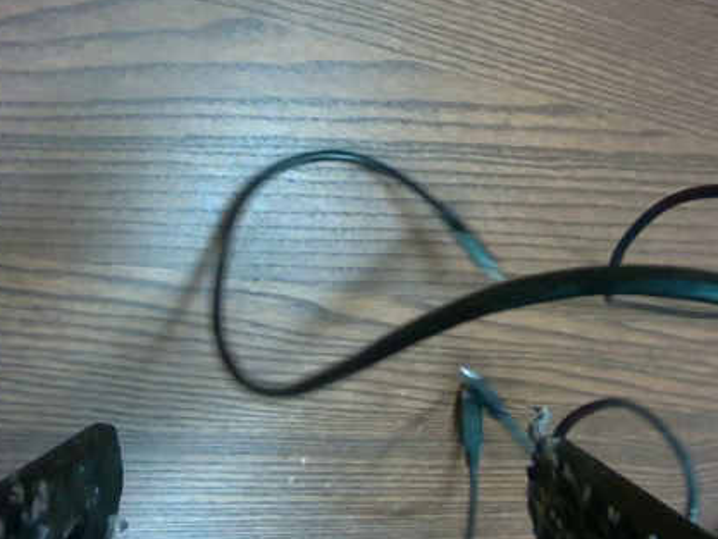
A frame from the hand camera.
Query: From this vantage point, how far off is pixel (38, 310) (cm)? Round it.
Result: The depth is 22 centimeters.
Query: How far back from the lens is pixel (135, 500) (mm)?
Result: Roughly 244 millimeters from the viewpoint.
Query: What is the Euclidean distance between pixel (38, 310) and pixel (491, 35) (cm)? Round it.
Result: Close to 26 centimeters.
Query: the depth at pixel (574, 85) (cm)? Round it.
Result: Roughly 32 centimeters from the viewpoint.
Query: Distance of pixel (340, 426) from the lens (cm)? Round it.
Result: Maybe 28 centimeters.
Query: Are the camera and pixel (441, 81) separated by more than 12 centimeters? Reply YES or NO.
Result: YES.
